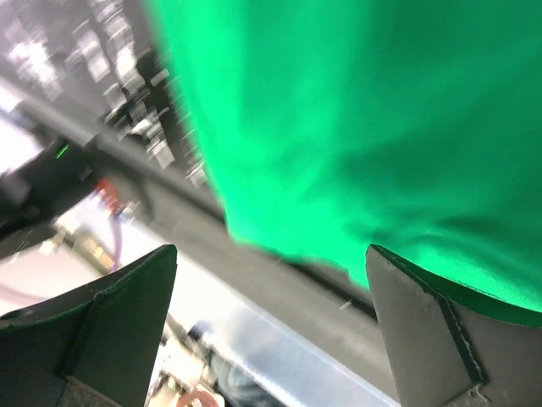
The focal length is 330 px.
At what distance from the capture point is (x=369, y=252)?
0.472 ft

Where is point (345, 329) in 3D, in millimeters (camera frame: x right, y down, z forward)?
(60, 103, 278)

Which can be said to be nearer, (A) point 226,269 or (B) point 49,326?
(B) point 49,326

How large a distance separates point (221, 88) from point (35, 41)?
8.01 inches

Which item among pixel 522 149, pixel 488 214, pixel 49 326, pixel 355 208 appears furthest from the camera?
pixel 355 208

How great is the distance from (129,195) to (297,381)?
1.213 ft

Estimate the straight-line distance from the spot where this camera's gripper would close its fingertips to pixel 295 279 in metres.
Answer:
0.129

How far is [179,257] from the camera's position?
0.423m

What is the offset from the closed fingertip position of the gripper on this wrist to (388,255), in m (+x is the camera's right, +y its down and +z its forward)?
(0.045, -0.001, -0.025)

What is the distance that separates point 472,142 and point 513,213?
3.3 centimetres

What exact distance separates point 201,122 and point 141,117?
0.084 m

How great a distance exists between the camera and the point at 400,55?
0.349 ft

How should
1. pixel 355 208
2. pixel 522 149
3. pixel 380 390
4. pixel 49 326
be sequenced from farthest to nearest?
pixel 380 390 → pixel 355 208 → pixel 522 149 → pixel 49 326

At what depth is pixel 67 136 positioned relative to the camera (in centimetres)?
34.8

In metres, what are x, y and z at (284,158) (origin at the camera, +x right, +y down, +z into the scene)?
(0.005, -0.024, 0.167)

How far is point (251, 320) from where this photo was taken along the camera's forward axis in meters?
0.424

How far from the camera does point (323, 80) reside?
5.01 inches

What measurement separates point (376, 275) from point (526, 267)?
63 millimetres

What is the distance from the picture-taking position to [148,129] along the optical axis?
0.246 m

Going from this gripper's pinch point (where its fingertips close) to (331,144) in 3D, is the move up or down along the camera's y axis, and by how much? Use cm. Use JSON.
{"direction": "up", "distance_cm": 4.7}

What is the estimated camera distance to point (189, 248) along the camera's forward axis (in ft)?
1.229

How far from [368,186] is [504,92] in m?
0.066

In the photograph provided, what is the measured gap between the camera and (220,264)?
35.0cm

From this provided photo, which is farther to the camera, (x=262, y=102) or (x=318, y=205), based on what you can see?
(x=318, y=205)

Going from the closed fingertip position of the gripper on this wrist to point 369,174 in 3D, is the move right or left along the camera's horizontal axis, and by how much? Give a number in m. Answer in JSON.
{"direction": "right", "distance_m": 0.044}

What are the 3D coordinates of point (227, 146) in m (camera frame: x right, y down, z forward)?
(-0.026, -0.033, 0.182)

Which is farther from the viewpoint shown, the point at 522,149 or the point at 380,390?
the point at 380,390
